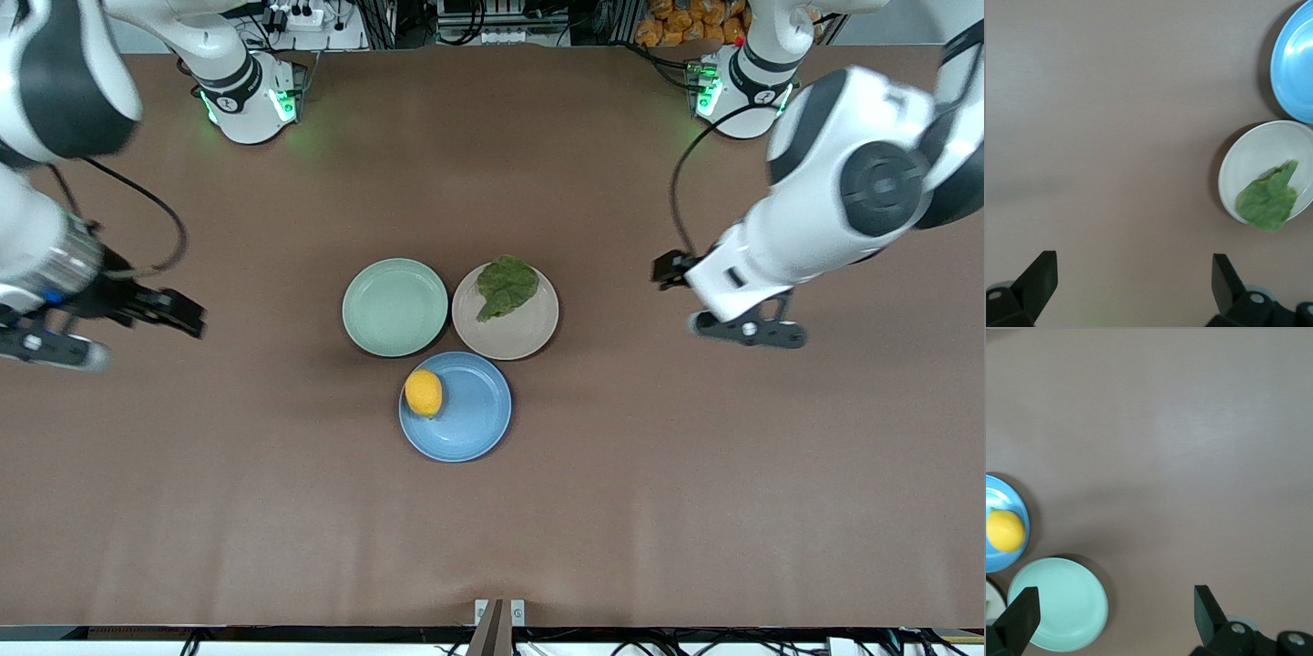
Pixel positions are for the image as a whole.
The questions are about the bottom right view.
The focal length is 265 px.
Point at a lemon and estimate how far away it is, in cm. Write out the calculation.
Location: (1004, 531)
Edges: (1001, 551), (1008, 511)
Size in the image = √((1008 − 1001)² + (551 − 511)²) = 41 px
Real size ≈ 7.5 cm
Depth = focal length × real size ÷ size in the image = 265 × 7.5 ÷ 41 = 48.5 cm
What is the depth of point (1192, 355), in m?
0.471
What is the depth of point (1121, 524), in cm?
51.6
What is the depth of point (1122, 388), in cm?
48.5
